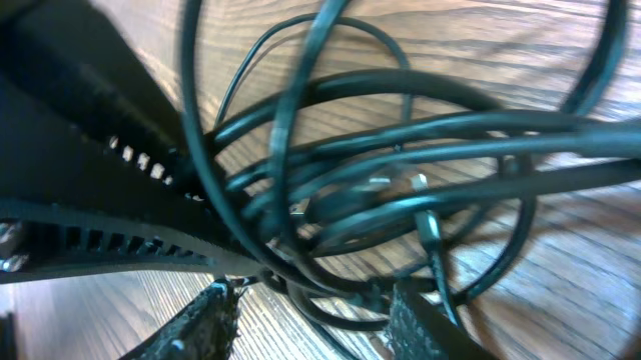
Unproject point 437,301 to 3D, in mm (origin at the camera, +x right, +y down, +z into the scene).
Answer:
(51, 53, 138)

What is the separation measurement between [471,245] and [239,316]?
0.143 metres

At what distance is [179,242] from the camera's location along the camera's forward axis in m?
0.080

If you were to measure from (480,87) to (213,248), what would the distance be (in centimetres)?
14.0

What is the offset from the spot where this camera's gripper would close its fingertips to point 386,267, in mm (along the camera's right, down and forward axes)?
(33, 8, 61)

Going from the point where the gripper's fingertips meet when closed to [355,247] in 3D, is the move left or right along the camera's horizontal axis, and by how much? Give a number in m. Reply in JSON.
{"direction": "right", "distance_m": 0.019}

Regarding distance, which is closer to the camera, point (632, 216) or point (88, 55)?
point (88, 55)

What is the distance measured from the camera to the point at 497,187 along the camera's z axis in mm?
80

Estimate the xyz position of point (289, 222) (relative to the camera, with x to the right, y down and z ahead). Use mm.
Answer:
(-7, 11, 79)

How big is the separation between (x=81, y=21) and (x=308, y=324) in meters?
0.157

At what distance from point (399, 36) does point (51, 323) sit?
1.427ft

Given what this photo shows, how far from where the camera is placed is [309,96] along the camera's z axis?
7.3 cm

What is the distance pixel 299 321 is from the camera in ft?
0.572

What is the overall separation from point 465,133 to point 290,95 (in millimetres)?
42

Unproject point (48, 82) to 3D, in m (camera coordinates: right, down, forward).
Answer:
(-0.056, -0.020, 0.067)

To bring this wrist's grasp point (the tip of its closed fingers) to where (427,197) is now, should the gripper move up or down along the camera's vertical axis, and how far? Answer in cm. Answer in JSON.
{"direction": "up", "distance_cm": 3.0}

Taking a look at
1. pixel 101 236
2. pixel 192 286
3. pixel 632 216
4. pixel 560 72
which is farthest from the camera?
pixel 192 286

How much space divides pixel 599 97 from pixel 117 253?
0.179 m

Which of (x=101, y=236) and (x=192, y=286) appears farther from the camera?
(x=192, y=286)

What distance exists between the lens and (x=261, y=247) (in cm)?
8.4

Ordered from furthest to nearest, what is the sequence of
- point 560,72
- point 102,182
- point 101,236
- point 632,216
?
point 560,72
point 632,216
point 101,236
point 102,182

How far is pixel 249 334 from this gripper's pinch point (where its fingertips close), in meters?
0.118

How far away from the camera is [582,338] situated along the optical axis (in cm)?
11.0

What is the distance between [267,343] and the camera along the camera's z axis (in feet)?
0.595

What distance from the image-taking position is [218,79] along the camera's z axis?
289mm

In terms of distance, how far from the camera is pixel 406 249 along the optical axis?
0.152 metres

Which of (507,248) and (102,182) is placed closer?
(102,182)
